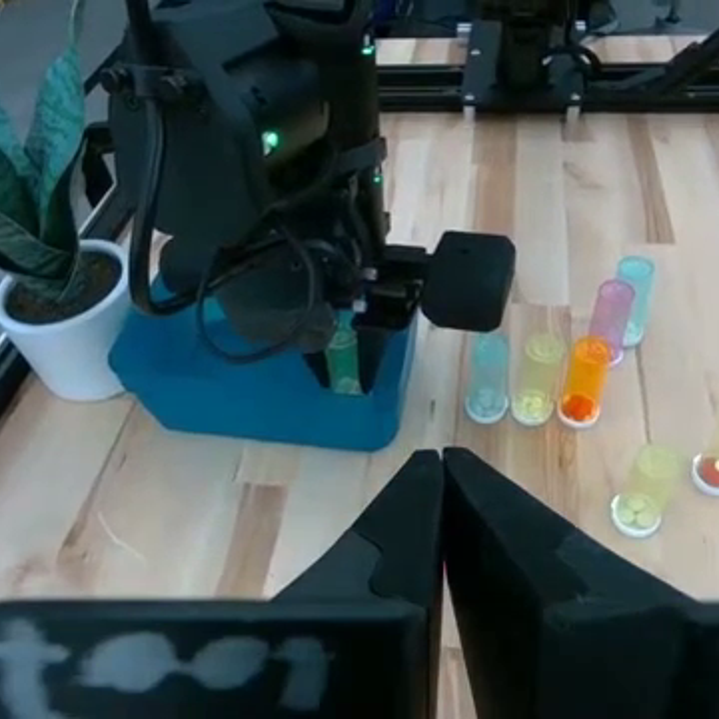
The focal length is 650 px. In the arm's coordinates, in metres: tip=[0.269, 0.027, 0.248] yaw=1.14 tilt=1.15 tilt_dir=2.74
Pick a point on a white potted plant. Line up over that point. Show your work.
White potted plant: at (64, 318)
Spot straight below the gripper: below the image
Gap right in the image ~ -0.236 m
Gap up in the image ~ 0.262 m
Image right, in the arm's axes = (cos(yaw), sin(yaw)) = (cos(1.14), sin(1.14)) = (0.418, 0.909)
Image up, in the arm's axes = (-sin(yaw), cos(yaw)) = (-0.909, 0.418)
Move = gap right * image right + gap up * image up = -0.236 * (0.418, 0.909) + 0.262 * (-0.909, 0.418) = (-0.337, -0.105) m
New position = tip + move = (0.269, 0.027) + (-0.337, -0.105) = (-0.068, -0.078) m
Length of the move = sqrt((-0.337)**2 + (-0.105)**2) = 0.353 m
Lined up before moving (within 0.02 m)? 0.353 >= 0.02, so no
